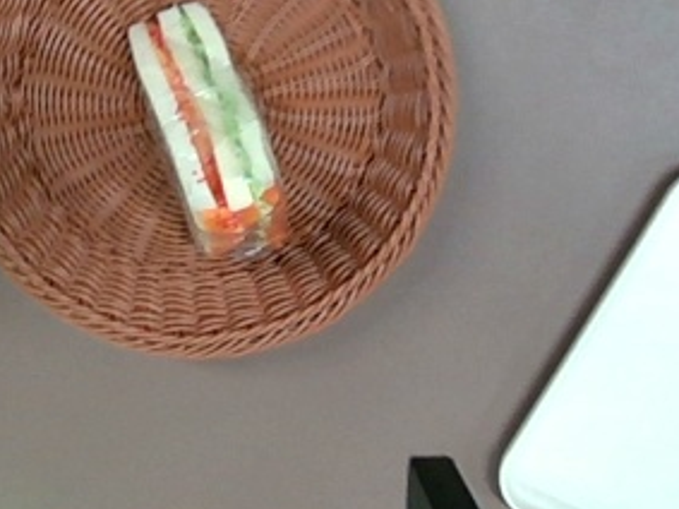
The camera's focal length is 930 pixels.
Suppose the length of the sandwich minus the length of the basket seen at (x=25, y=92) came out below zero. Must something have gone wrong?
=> No
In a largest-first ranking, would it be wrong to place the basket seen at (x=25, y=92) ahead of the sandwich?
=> No
